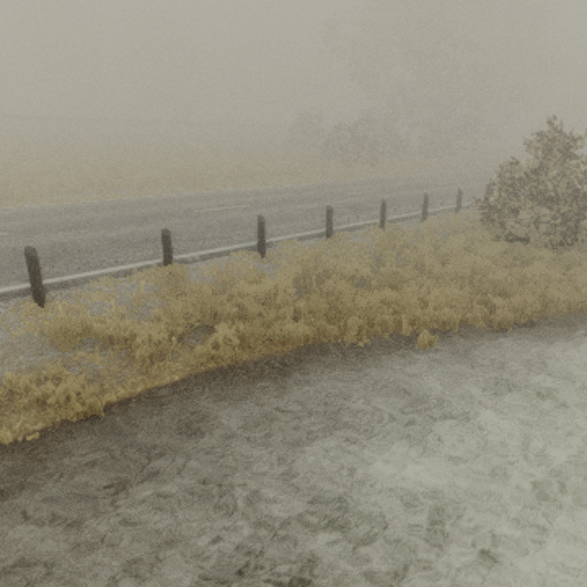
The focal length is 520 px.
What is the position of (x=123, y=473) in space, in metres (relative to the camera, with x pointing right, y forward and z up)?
(-1.85, 6.07, -2.03)

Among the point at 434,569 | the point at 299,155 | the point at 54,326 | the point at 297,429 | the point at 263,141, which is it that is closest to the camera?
the point at 434,569

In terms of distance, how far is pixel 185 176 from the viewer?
24336 mm

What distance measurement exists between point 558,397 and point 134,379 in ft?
21.2

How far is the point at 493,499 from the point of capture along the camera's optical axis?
558cm

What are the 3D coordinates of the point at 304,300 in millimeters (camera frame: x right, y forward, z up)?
(259, 10172, -165)

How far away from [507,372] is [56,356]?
7.07 metres

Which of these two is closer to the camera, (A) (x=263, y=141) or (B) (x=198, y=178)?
(B) (x=198, y=178)

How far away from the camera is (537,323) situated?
33.8 feet

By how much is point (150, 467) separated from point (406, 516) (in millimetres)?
2960

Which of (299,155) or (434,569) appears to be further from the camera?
(299,155)

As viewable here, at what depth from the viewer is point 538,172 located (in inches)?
564

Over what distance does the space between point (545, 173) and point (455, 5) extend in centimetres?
3369

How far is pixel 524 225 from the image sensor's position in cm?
1613

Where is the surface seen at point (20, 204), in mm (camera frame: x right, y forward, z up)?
(-8280, 18008, 2673)

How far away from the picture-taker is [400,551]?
494 centimetres

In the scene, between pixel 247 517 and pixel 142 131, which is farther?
pixel 142 131

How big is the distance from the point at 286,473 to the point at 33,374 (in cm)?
365

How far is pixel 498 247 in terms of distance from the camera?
14401 millimetres

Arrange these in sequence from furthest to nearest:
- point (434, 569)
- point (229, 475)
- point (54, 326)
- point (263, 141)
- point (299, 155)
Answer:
1. point (263, 141)
2. point (299, 155)
3. point (54, 326)
4. point (229, 475)
5. point (434, 569)

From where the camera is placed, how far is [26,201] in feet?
61.2

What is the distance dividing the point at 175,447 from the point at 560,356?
684 cm
